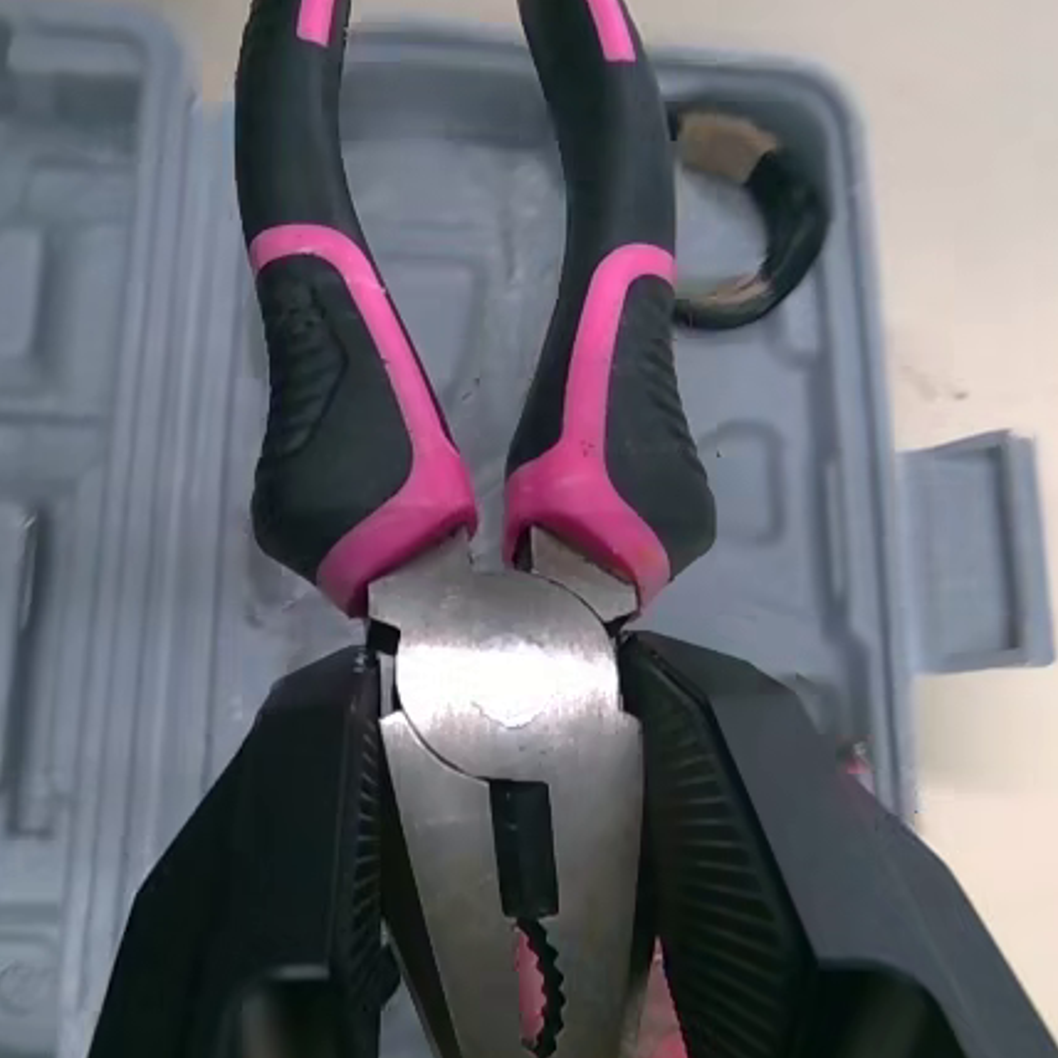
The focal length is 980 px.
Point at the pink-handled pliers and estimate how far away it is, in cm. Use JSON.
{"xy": [512, 747], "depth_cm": 8.4}
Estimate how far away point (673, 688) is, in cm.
7.8
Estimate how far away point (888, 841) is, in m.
0.062
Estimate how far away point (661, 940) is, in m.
0.082
